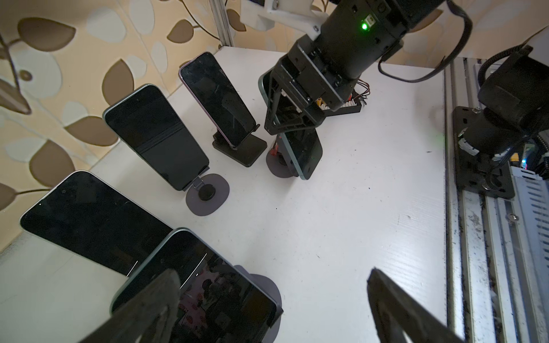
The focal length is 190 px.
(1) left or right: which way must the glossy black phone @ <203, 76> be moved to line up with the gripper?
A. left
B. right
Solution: B
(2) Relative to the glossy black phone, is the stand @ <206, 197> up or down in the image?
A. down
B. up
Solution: A
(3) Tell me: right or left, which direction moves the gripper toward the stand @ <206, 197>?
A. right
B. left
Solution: B
